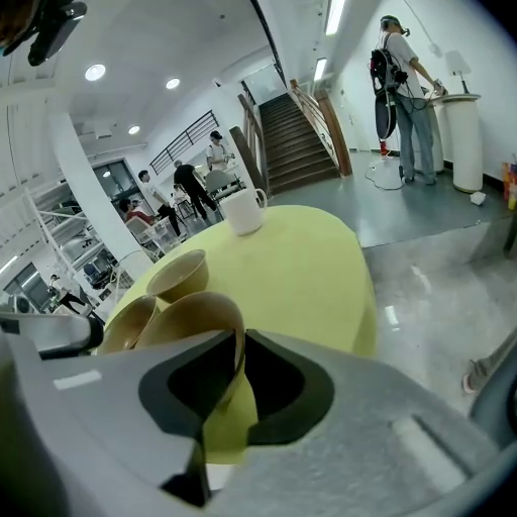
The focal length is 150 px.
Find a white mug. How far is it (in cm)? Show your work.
Location: (242, 212)
Endpoints: (239, 192), (255, 230)
Span in pixels = √((255 − 239)² + (230 − 192)²) = 41 px
Physical span ≈ 9.2 cm
Distance from the camera = focal length × physical span / span in pixels = 150 × 9.2 / 41 = 33.7 cm
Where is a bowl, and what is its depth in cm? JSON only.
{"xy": [182, 284], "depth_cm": 19.9}
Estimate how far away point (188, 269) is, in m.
0.282
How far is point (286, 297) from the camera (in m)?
0.164
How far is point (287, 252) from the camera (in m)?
0.234
